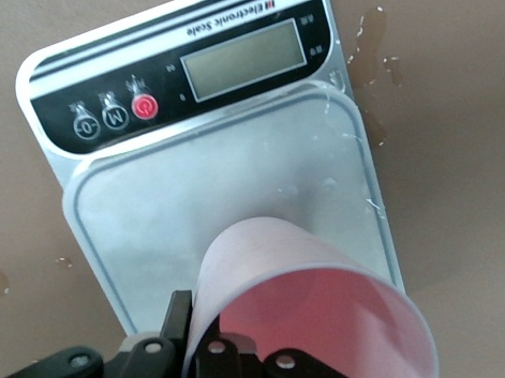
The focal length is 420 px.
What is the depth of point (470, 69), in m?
0.221
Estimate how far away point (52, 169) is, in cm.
20.2
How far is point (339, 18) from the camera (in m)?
0.208
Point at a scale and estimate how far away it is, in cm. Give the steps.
Location: (199, 115)
Opposite edges: (63, 201), (361, 121)
Size in the image = sqrt((361 - 63)**2 + (201 - 121)**2) = 309 px
True size ~ 14.2 cm
Depth = focal length * true size / size in the image = 420 * 14.2 / 309 = 19.3 cm
